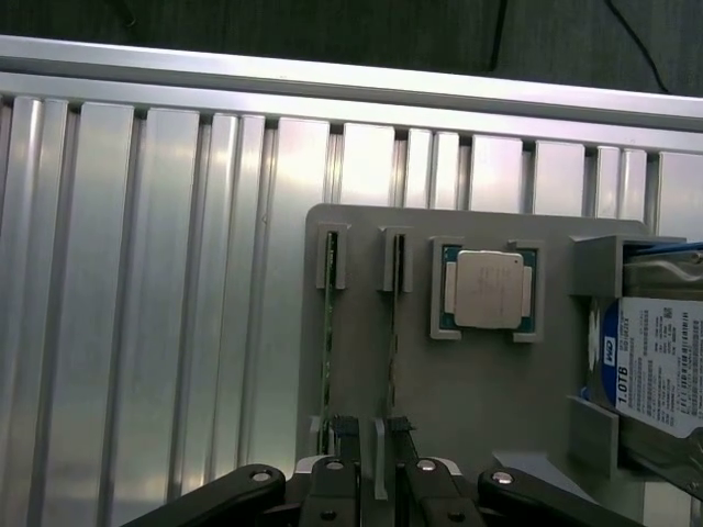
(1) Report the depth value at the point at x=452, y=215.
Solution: 25.7 cm
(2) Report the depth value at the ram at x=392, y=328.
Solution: 23.6 cm
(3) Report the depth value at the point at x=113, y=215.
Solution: 25.6 cm
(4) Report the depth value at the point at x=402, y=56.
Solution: 114.1 cm
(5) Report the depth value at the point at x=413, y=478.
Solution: 10.2 cm
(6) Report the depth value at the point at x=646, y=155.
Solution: 27.2 cm
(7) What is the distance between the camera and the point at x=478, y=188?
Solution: 26.4 cm
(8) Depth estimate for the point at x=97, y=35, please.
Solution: 110.7 cm
